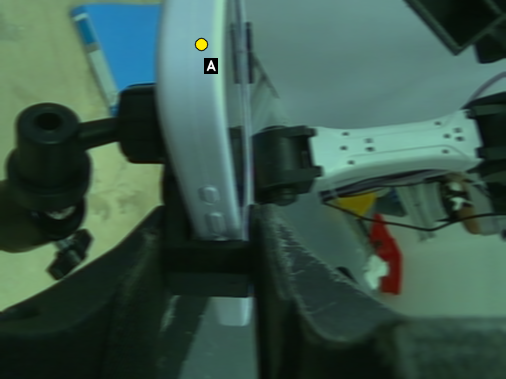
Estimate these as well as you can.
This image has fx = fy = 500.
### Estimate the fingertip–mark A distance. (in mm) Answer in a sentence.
That's about 73 millimetres.

